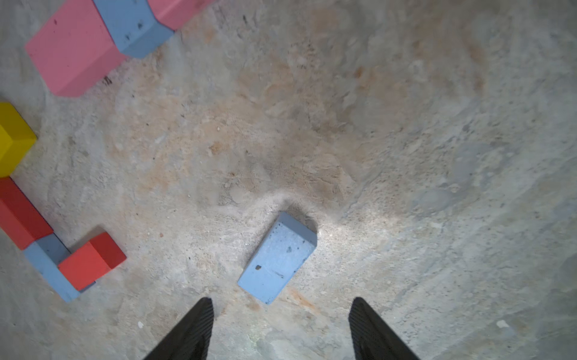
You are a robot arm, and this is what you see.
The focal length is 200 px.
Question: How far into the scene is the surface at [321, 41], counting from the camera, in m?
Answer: 0.105 metres or so.

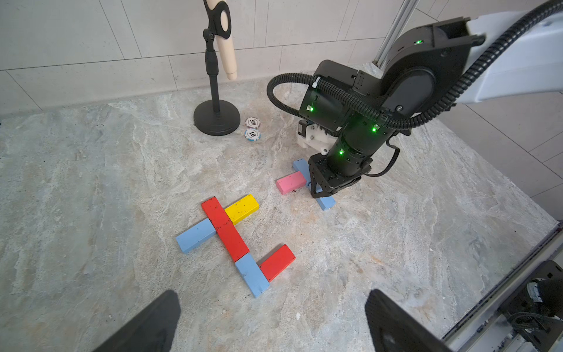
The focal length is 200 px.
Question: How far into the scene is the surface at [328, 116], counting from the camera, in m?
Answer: 0.278 metres or so.

